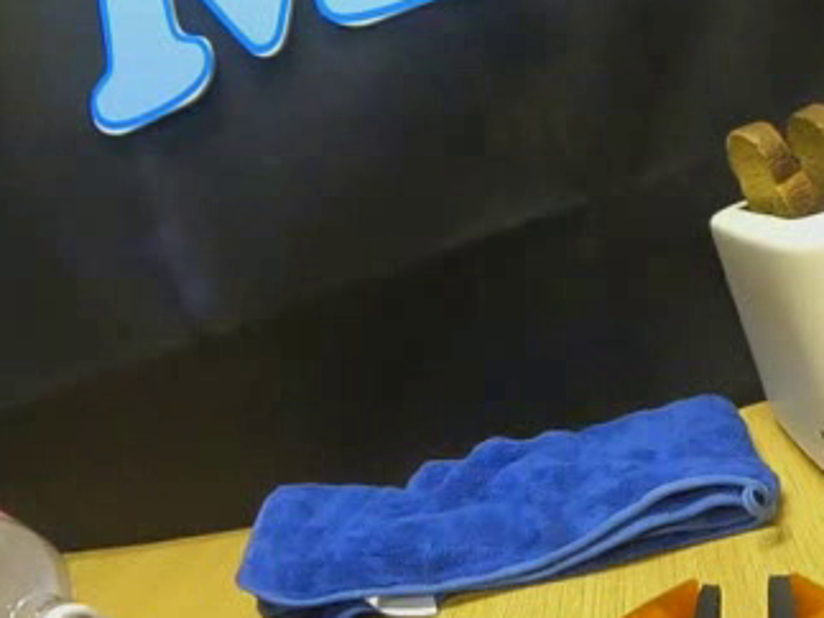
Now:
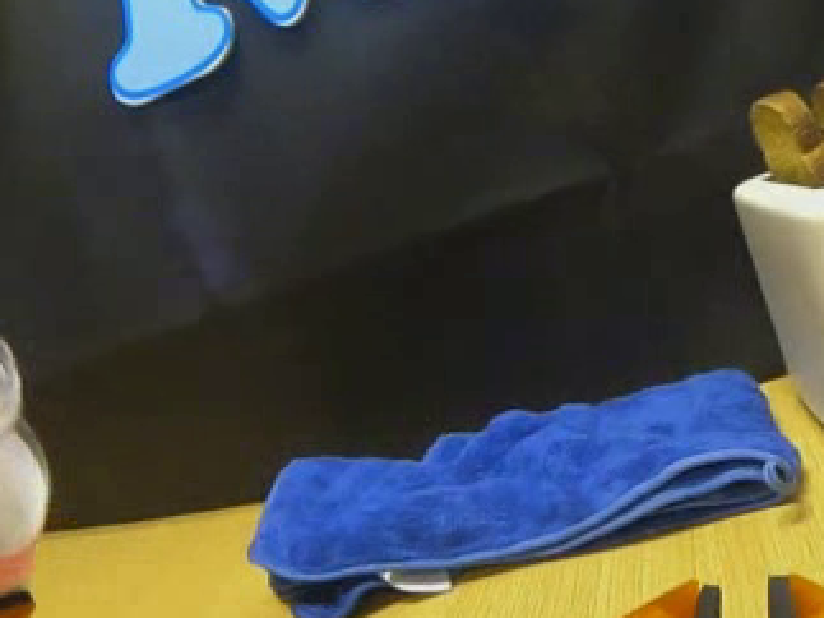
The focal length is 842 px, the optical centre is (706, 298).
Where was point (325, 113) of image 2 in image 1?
[305, 144]
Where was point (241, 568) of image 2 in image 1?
[228, 593]
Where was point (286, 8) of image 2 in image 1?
[266, 39]
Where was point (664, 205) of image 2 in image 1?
[642, 233]
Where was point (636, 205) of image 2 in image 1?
[614, 234]
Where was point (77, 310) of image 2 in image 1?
[64, 336]
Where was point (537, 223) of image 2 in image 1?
[516, 251]
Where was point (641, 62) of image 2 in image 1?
[618, 91]
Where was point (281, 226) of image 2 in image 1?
[264, 254]
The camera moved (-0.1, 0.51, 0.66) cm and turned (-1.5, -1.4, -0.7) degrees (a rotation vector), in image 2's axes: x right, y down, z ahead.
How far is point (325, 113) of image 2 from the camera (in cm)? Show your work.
In image 1: (305, 144)
Lens distortion: too large to triangulate
Depth ≈ 52.7 cm
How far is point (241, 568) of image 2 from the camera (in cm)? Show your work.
In image 1: (228, 593)
Lens distortion: too large to triangulate
Depth ≈ 48.1 cm
